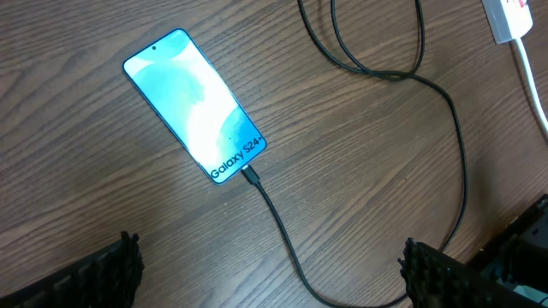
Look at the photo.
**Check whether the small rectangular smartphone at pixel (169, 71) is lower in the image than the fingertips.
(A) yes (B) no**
(B) no

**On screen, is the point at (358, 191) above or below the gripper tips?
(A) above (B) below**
(A) above

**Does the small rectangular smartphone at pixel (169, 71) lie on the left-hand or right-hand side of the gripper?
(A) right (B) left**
(B) left

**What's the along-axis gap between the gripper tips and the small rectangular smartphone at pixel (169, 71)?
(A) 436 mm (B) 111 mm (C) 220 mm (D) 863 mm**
(C) 220 mm

